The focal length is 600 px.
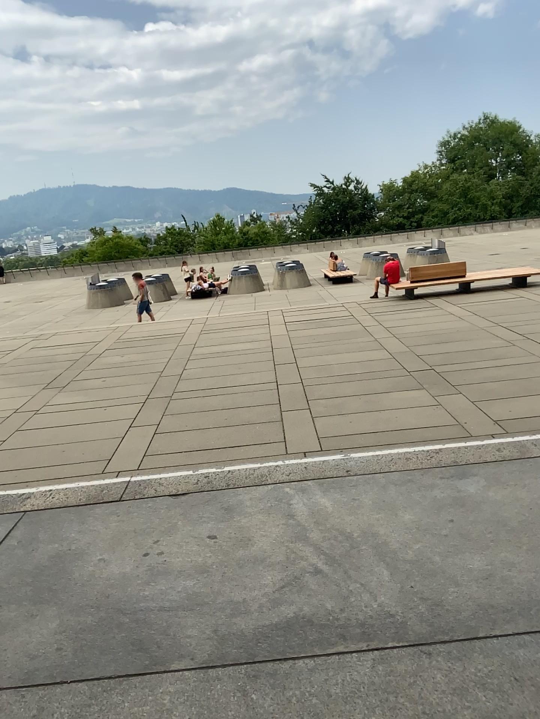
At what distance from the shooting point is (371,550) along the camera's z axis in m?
2.57

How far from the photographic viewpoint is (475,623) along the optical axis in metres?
2.06

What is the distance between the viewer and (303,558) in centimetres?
257

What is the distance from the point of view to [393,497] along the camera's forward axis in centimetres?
304

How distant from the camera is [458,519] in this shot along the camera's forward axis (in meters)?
2.76

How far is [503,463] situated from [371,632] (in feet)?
5.42

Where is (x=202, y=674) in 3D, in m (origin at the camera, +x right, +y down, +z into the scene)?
(-0.23, 1.04, 1.96)

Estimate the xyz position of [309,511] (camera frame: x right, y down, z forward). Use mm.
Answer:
(191, 770, 2988)

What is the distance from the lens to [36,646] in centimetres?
218

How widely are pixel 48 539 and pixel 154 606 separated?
35.6 inches

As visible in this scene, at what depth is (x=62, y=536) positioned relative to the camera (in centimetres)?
297

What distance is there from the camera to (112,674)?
2.00 metres

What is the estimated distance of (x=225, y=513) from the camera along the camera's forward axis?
306 cm

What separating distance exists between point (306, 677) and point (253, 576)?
2.05 feet

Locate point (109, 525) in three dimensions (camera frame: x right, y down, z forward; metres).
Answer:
(-0.82, 0.86, 3.04)
